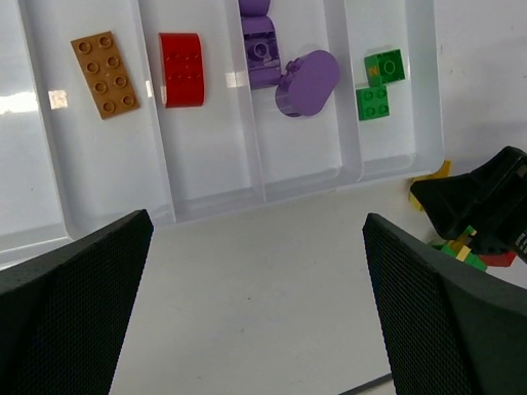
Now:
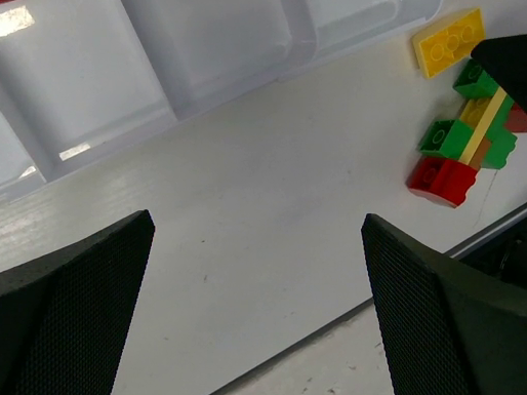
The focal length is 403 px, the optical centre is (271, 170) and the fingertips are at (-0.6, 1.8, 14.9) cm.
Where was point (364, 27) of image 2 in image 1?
[390, 168]
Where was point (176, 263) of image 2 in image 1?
[225, 313]
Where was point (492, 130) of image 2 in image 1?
[470, 257]
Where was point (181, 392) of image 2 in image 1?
out of view
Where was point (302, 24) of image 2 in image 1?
[354, 157]
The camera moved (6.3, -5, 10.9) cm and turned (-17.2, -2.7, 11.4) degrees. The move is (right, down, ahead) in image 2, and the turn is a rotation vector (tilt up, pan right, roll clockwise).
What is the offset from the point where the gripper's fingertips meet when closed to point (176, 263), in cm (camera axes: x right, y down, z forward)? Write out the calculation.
In image 1: (225, 313)
Lens distortion: small
Without the rotation = (225, 313) rotated by (17.2, 2.7, -11.4) degrees = (262, 191)
Parallax in x = 262 - 176 = 86 px
Pixels from centre = 262 - 271 = -9 px
Depth = (focal length * move right - pixels from centre * move ahead) / parallax = (403 * 6.3 - (-9) * 10.9) / 86 = (2538.9 - (-98.1)) / 86 = 2637 / 86 = 30.7 cm
Right of the camera = (x - centre x) * depth / focal length = (176 - 271) * 30.7 / 403 = -7.2 cm
Down from the camera = (y - centre y) * depth / focal length = (263 - 170) * 30.7 / 403 = 7.1 cm
From the fingertips = (right, down, depth) - fingertips = (-7.2, 7.1, 30.7) - (-0.6, 1.8, 14.9) = (-6.6, 5.3, 15.8) cm
Would closing now pinch that exact spot? no
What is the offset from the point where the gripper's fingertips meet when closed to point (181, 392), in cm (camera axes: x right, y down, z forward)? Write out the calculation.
In image 1: out of view, so can't triangulate
Depth ~ 34.1 cm
Right of the camera ~ -7.7 cm
Down from the camera ~ 19.0 cm
From the fingertips = (right, down, depth) - fingertips = (-7.7, 19.0, 34.1) - (-0.6, 1.8, 14.9) = (-7.1, 17.2, 19.2) cm
Would closing now pinch that exact spot? no
